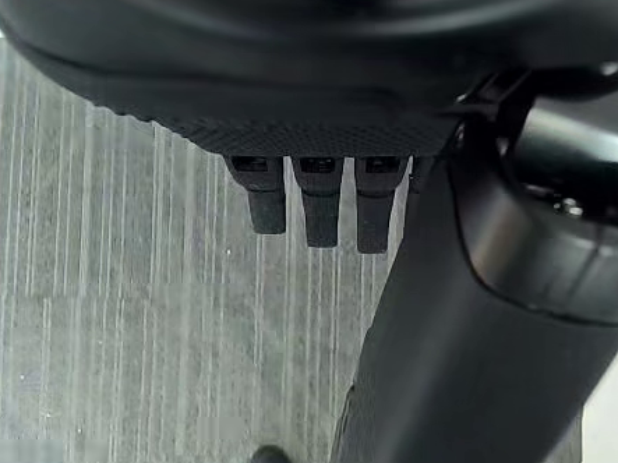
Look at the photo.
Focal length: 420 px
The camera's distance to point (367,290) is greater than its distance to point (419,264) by 531 millimetres.
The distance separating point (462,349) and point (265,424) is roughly 612 millimetres.
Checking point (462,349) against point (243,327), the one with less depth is point (462,349).
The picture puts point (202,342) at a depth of 626 millimetres.
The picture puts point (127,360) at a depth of 639 millimetres.
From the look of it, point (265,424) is 609 millimetres from the camera.
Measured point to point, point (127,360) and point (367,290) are 360 millimetres apart.
